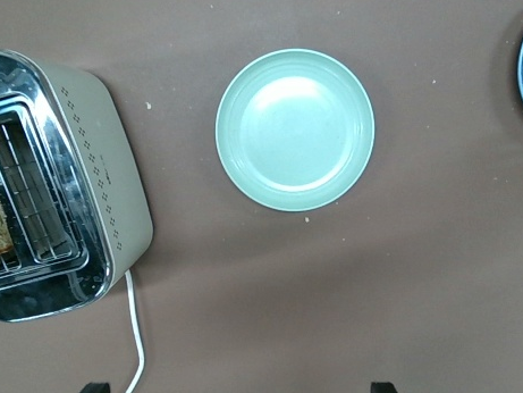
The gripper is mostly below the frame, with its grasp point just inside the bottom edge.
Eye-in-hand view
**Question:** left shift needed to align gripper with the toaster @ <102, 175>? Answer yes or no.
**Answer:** Yes.

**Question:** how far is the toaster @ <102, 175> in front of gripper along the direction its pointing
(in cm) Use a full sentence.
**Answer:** The fingertips would come level with the toaster @ <102, 175> after a forward move of 29.1 cm.

